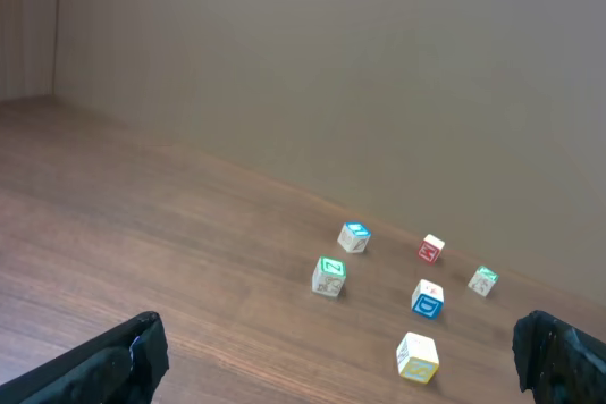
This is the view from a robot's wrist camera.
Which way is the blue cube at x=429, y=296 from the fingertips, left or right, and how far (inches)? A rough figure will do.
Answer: Right 4 in
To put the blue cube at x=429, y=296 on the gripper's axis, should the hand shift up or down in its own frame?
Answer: Down
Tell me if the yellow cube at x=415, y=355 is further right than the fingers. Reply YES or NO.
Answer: YES
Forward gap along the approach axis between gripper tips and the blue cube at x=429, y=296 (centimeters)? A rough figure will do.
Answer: About 27 cm
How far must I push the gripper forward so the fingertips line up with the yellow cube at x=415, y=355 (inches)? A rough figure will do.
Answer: About 7 in
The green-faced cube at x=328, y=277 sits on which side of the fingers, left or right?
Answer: Left
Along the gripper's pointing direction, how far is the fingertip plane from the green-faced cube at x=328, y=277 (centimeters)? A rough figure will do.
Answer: About 26 cm
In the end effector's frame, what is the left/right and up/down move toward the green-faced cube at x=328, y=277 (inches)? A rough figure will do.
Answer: Left 1 in, then down 7 in
